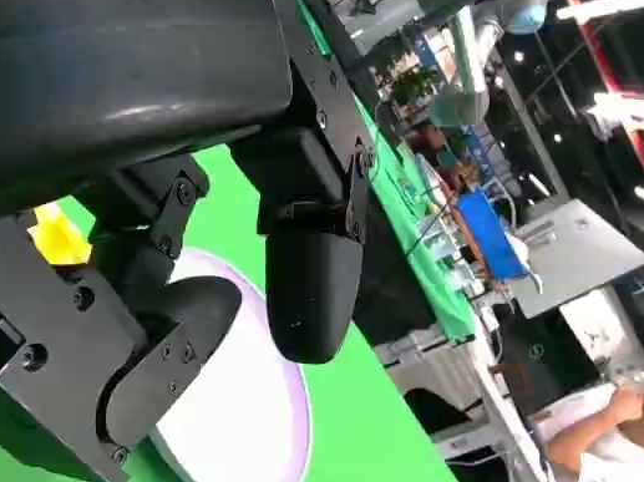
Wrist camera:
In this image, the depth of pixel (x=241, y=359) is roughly 0.409 m.
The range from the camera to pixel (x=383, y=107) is 1.529 m.
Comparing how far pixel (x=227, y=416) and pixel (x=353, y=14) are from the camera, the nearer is pixel (x=227, y=416).
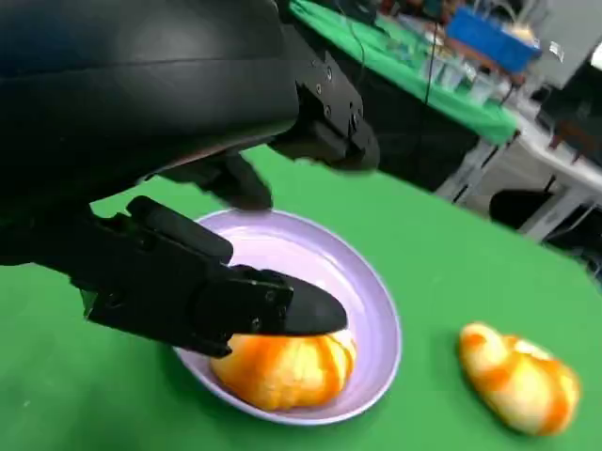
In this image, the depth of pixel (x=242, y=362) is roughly 0.224 m.
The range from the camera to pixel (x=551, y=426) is 0.294 m.
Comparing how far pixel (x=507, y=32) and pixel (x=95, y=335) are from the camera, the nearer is pixel (x=95, y=335).
